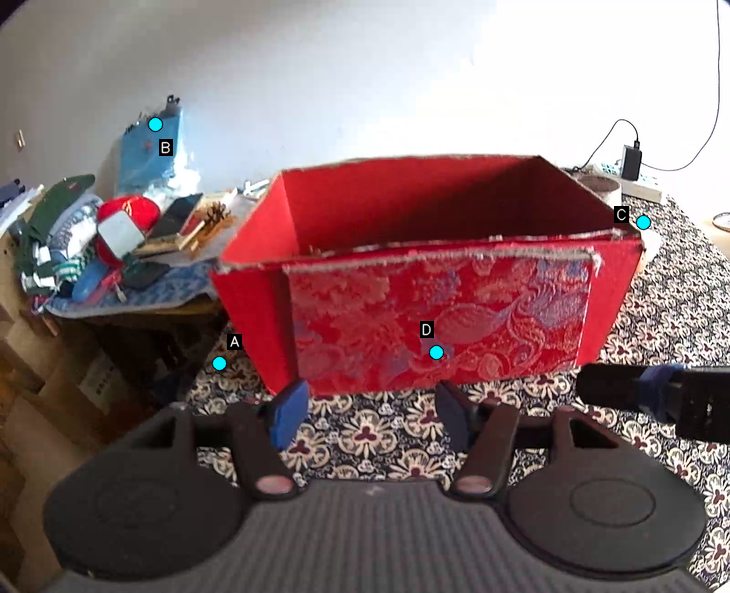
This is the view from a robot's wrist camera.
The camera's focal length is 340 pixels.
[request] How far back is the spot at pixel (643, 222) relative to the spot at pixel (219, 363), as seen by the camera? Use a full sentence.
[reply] The extra depth of the spot at pixel (643, 222) over the spot at pixel (219, 363) is 13 cm.
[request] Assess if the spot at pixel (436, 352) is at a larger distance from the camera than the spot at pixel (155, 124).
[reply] No.
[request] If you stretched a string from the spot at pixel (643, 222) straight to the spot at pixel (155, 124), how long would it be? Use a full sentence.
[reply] The direct distance between the spot at pixel (643, 222) and the spot at pixel (155, 124) works out to 108 cm.
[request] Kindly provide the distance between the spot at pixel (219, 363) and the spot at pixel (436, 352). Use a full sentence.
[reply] The straight-line distance between the spot at pixel (219, 363) and the spot at pixel (436, 352) is 21 cm.
